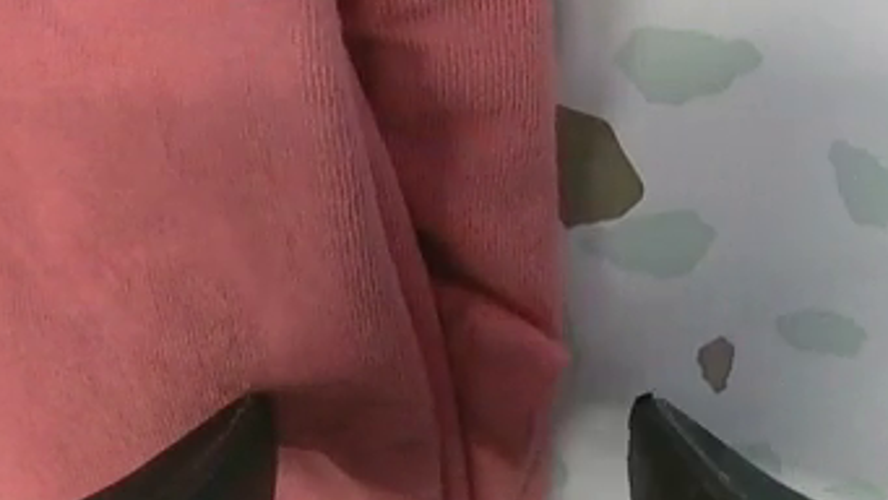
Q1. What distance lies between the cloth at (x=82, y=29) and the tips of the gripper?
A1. About 0.072 metres from the cloth at (x=82, y=29).

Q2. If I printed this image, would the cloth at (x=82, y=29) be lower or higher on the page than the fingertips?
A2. The cloth at (x=82, y=29) is higher in the image.

